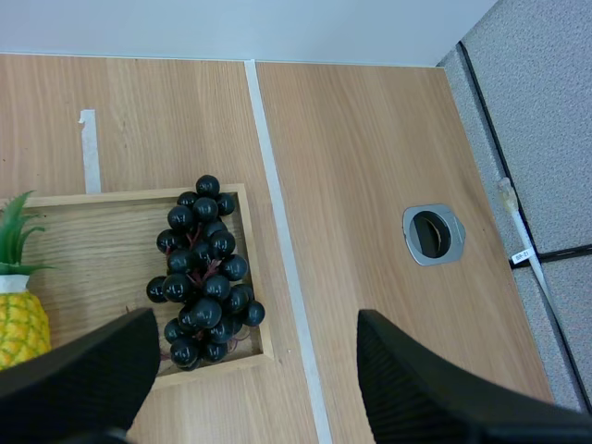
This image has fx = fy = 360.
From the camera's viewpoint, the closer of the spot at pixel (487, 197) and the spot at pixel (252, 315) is the spot at pixel (252, 315).
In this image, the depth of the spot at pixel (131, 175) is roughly 33cm.
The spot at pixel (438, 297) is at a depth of 39cm.
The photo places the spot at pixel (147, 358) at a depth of 11cm.
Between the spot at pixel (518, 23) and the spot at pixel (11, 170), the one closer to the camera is the spot at pixel (11, 170).
